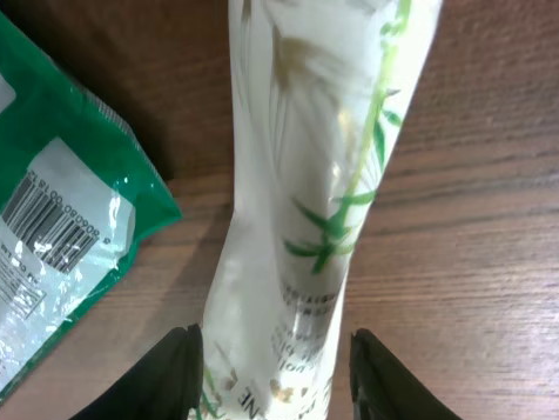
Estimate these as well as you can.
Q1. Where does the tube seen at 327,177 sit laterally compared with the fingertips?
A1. Estimate: 0.5 in to the right.

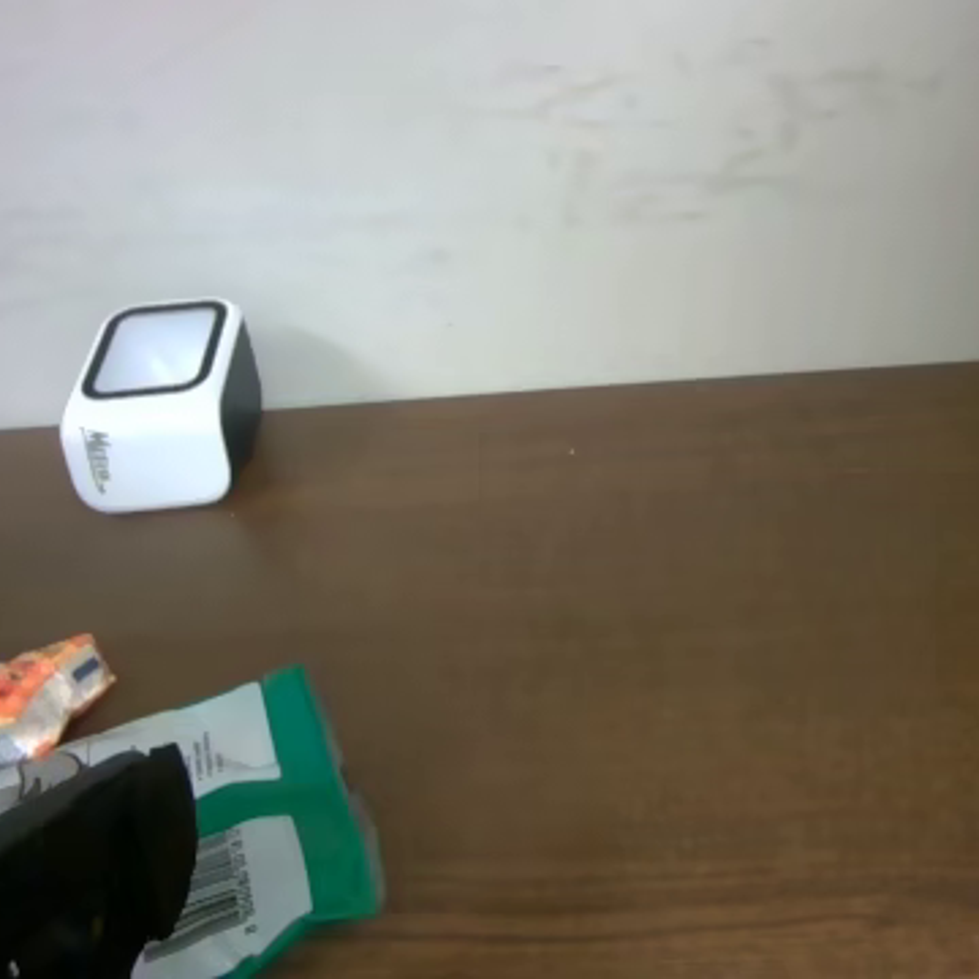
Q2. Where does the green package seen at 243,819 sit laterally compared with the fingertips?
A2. Estimate: 4.7 in to the left.

